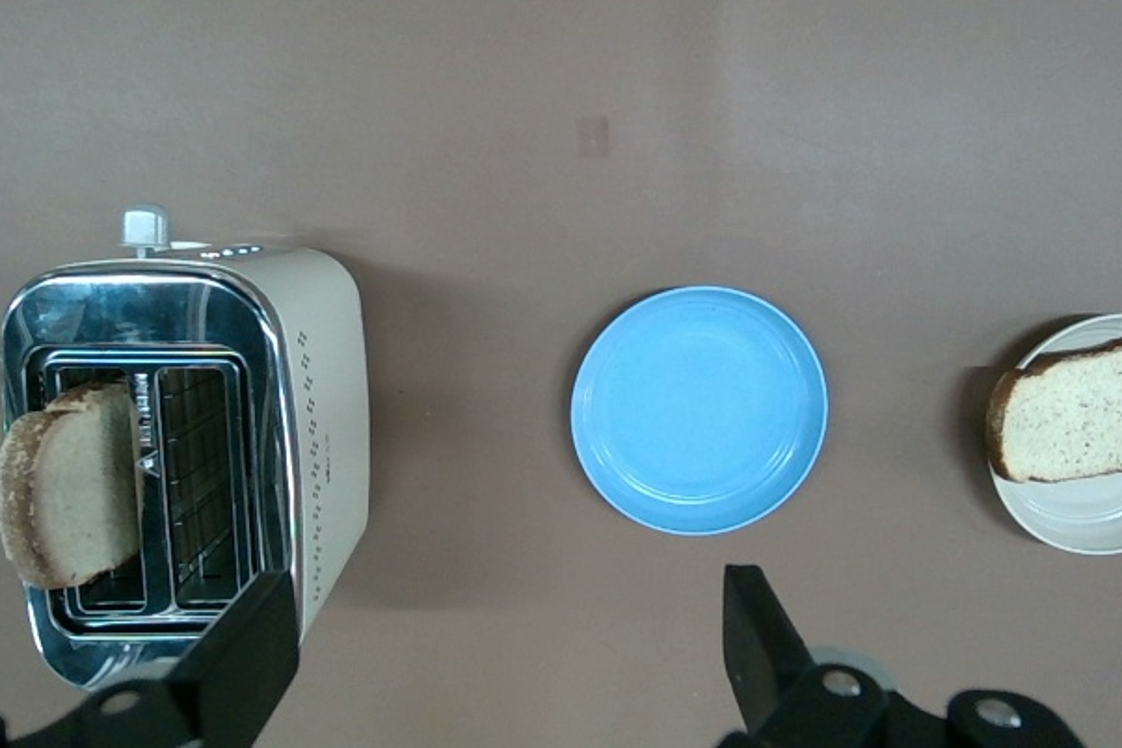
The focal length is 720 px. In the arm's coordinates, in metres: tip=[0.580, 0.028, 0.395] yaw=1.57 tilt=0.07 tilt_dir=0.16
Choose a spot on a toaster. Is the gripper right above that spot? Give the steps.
Toaster: pixel (313, 393)
Spot straight below the gripper: (541, 307)
Error right in the picture ≈ -0.132 m
Error up in the picture ≈ -0.026 m
Picture right, in the arm's axes = (cos(yaw), sin(yaw)) = (cos(1.57), sin(1.57)) = (0.001, 1.000)
Picture up, in the arm's axes = (-sin(yaw), cos(yaw)) = (-1.000, 0.001)
Move = error right * picture right + error up * picture up = -0.132 * (0.001, 1.000) + (-0.026) * (-1.000, 0.001) = (0.026, -0.132) m
Target = tip + move = (0.580, 0.028) + (0.026, -0.132) = (0.606, -0.104) m
Distance to move = sqrt(0.026^2 + (-0.132)^2) = 0.135 m
Lined up (within 0.02 m)? 0.135 >= 0.02, so no
